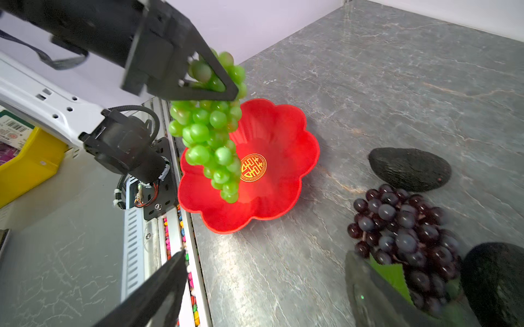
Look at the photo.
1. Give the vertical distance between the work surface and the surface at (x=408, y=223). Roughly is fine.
6cm.
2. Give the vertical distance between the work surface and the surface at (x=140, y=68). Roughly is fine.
24cm.
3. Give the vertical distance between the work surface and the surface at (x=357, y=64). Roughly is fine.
0cm.
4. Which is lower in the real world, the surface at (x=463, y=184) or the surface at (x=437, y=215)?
The surface at (x=463, y=184).
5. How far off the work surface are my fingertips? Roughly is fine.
19cm.
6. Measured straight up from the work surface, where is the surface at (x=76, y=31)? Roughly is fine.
27cm.
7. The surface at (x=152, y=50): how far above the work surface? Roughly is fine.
25cm.
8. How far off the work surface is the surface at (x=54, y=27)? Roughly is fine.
28cm.
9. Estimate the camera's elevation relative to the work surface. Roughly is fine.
29cm.
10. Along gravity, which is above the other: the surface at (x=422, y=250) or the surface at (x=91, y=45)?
The surface at (x=91, y=45).
